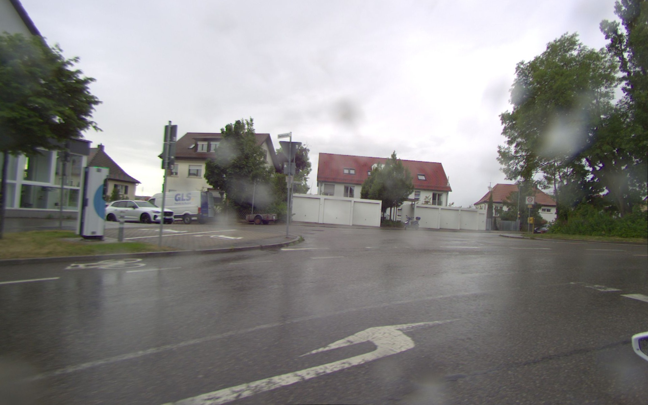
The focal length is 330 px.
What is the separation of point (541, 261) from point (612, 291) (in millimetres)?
2972

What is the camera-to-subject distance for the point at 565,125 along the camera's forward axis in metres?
18.6

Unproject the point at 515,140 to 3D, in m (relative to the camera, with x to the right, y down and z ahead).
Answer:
(14.49, -4.77, 25.52)

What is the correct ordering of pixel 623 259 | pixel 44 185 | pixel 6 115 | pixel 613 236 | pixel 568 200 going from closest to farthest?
pixel 6 115 → pixel 623 259 → pixel 44 185 → pixel 613 236 → pixel 568 200

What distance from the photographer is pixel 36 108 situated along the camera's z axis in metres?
7.49

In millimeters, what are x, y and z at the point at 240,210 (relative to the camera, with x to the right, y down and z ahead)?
(-7454, 414, 28828)

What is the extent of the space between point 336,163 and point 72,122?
45.5 m

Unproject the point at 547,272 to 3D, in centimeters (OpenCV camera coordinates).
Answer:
(486, 142, 730)

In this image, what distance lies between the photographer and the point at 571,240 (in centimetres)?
1624

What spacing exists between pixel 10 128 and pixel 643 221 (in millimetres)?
25900

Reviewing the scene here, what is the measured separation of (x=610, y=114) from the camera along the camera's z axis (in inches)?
750

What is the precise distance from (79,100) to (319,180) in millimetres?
42019

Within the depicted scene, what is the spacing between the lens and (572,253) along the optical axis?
33.7ft

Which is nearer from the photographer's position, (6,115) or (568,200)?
(6,115)

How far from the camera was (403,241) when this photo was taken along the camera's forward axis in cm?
1278

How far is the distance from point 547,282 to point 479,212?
39412 millimetres

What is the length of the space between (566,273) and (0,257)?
11.5m

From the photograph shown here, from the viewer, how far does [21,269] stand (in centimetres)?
607

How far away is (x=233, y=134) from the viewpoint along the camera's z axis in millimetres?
26095

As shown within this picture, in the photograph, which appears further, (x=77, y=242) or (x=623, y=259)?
(x=623, y=259)

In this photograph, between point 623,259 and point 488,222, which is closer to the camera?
point 623,259

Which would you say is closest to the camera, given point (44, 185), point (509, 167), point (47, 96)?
point (47, 96)

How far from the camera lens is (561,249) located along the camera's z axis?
1137 cm
